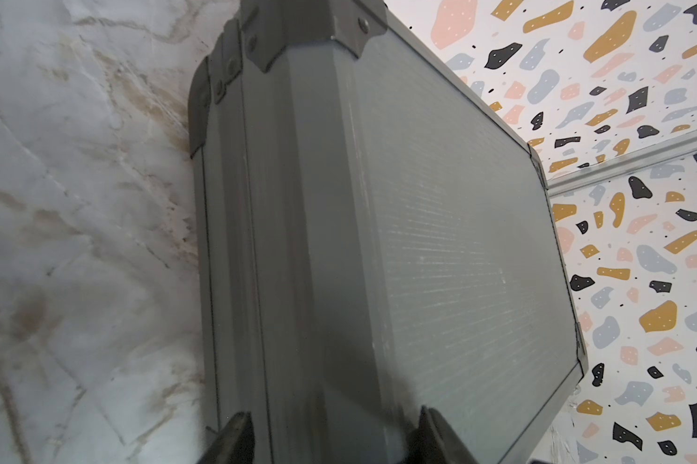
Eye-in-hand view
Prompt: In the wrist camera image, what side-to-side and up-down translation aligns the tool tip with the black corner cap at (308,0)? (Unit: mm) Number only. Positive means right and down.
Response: -9, -109

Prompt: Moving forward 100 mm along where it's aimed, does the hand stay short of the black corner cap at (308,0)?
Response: Nope.

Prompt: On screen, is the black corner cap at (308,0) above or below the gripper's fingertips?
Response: Above.

